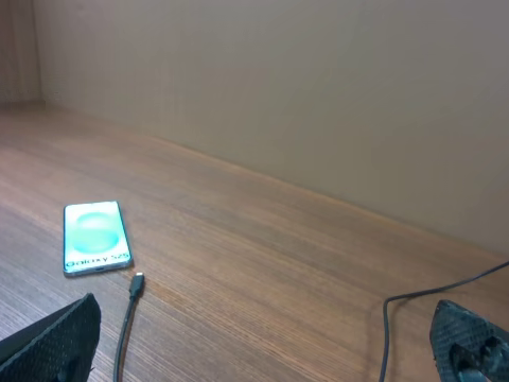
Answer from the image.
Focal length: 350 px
the phone offset from the fingertips along pointing direction (centimeters):
27.5
the phone offset left or right of the gripper (centimeters; count right as positive):
-20.5
